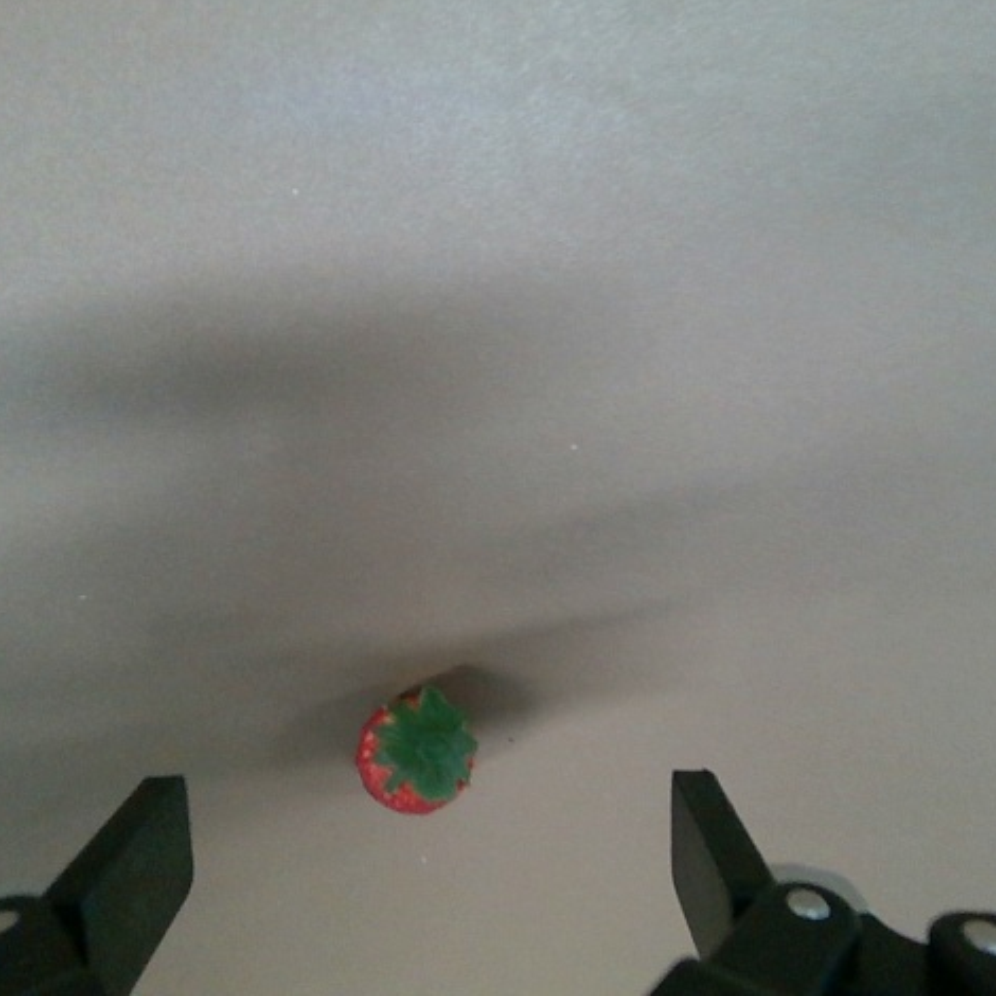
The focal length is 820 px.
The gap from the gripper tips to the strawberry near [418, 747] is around 6.5 centimeters.
